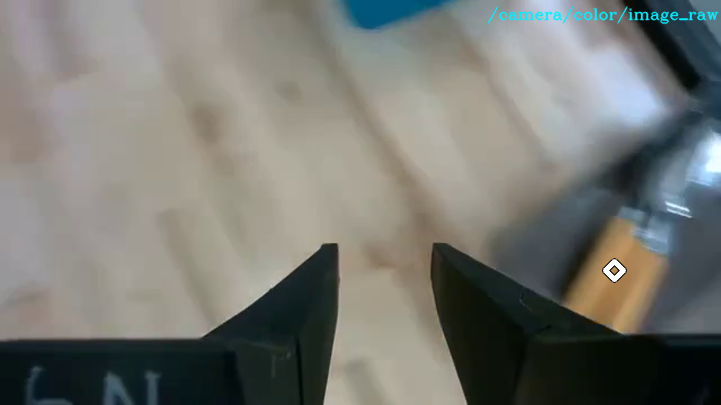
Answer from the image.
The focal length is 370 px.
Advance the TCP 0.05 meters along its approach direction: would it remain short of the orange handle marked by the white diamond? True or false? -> true
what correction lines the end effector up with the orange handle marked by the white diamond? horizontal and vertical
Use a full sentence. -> Lining the jaws up with the orange handle marked by the white diamond requires a translation of 0.16 meters to the right and 0.07 meters down.
